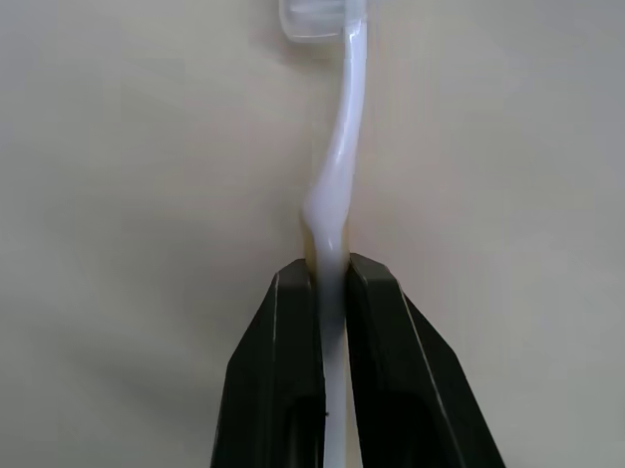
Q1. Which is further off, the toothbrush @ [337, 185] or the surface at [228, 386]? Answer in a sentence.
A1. Of the toothbrush @ [337, 185] and the surface at [228, 386], the one with the larger depth is the toothbrush @ [337, 185].

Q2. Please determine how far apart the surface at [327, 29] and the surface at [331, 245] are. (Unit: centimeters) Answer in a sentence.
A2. The vector from the surface at [327, 29] to the surface at [331, 245] has a length of 5.2 centimeters.

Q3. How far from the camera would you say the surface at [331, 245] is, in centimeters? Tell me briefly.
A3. The surface at [331, 245] sits 8.7 centimeters from the camera.

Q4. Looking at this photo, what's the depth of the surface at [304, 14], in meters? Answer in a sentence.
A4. From the viewpoint of this photo, the surface at [304, 14] is 0.094 meters away.

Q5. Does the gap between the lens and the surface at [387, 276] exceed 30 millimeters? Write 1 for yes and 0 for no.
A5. 1

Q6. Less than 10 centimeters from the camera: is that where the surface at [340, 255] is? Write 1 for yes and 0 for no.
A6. 1

